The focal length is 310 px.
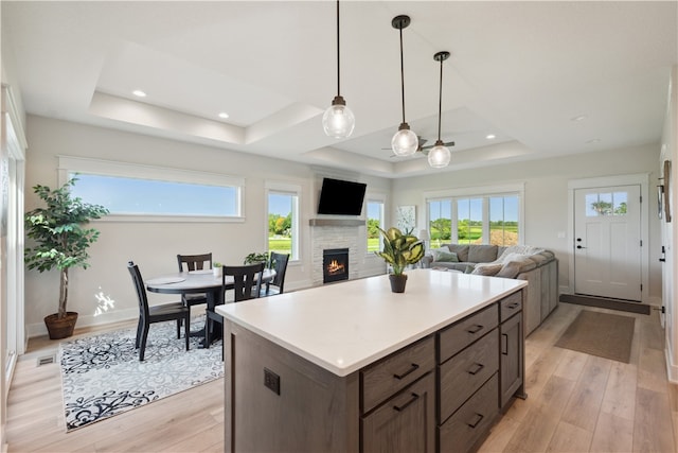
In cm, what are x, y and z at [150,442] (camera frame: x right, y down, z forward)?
(-115, 132, 188)

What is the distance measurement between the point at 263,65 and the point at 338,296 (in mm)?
2000

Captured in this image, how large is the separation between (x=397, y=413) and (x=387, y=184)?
750 centimetres

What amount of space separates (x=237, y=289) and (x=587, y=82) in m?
3.78

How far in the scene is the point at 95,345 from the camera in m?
3.30

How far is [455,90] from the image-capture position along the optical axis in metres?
2.99

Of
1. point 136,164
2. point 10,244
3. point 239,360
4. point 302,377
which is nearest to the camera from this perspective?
point 302,377

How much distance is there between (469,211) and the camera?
7.07 m

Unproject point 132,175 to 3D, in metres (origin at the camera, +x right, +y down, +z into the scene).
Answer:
(-2.87, -0.71, 4.29)

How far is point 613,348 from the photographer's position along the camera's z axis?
3271 mm

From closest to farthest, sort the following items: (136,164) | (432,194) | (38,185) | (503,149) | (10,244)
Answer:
(10,244)
(38,185)
(136,164)
(503,149)
(432,194)

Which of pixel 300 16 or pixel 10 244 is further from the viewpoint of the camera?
pixel 10 244

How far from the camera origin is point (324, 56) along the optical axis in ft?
7.97

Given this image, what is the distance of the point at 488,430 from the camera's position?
197 cm

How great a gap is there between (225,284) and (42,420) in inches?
59.0

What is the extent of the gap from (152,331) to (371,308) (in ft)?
11.0

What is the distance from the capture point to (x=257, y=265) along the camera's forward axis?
311 cm

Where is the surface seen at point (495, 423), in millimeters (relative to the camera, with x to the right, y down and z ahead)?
(1044, 1317, 2057)

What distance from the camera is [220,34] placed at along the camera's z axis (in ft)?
7.11

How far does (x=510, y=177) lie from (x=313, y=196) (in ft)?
13.5

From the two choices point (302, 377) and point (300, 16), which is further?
point (300, 16)

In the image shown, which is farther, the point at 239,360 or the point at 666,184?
the point at 666,184

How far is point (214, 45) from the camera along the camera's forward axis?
2.29m
